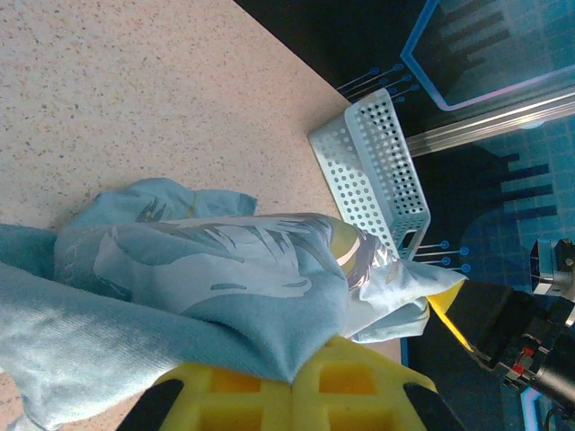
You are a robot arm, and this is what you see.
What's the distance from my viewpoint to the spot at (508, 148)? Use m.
0.73 meters

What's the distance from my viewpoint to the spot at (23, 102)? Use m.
0.29 meters

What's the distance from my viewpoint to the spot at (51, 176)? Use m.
0.30 meters

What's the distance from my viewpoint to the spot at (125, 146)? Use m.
0.35 meters

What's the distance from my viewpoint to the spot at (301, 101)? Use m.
0.60 meters

